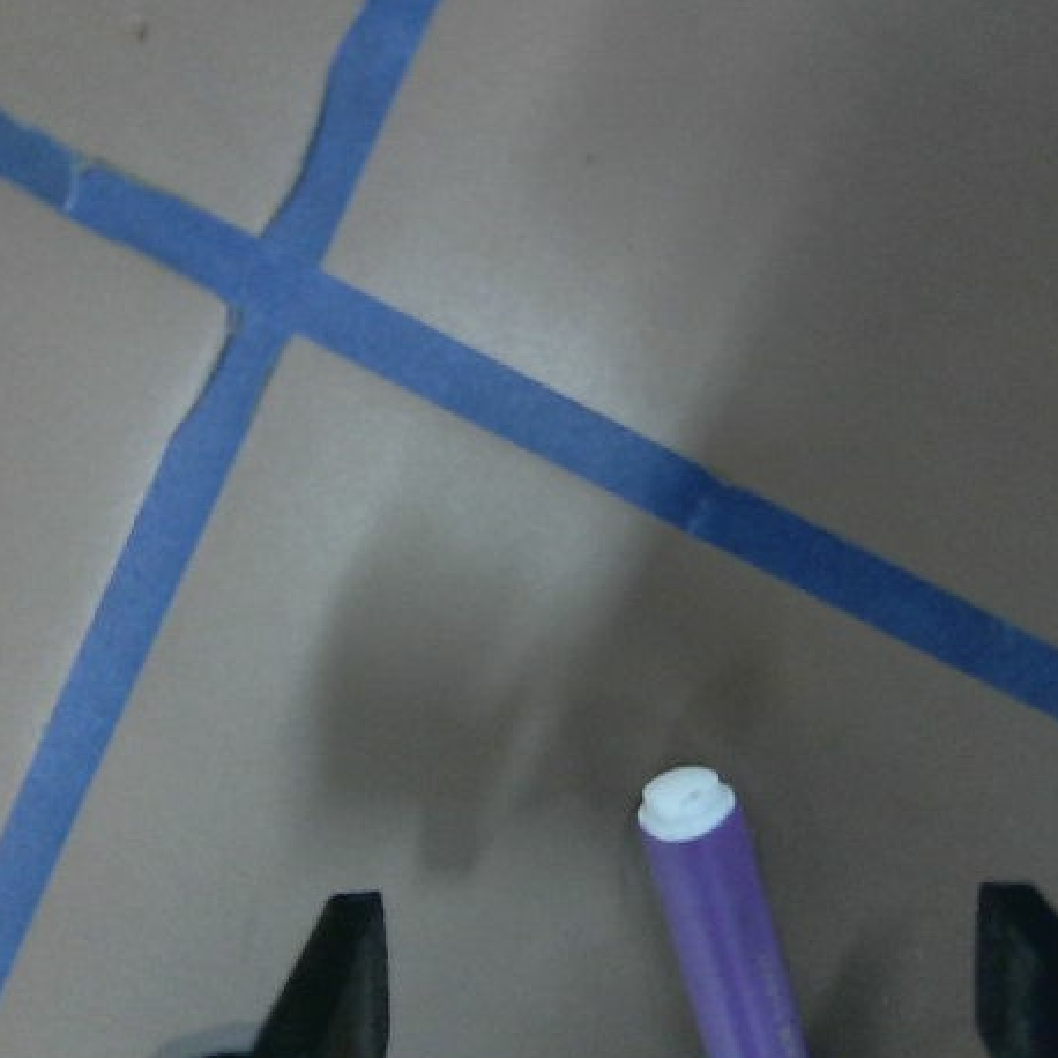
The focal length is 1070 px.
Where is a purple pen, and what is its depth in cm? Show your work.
Position in the image: (691, 823)
Edges: (674, 948), (769, 919)
Size in pixels = √((769 − 674)² + (948 − 919)²) = 99 px
Real size ≈ 1.6 cm
Distance from the camera = focal length × real size / size in pixels = 1070 × 1.6 / 99 = 17.3 cm
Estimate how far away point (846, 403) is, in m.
0.157
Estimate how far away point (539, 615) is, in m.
0.165
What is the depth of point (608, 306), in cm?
15.5
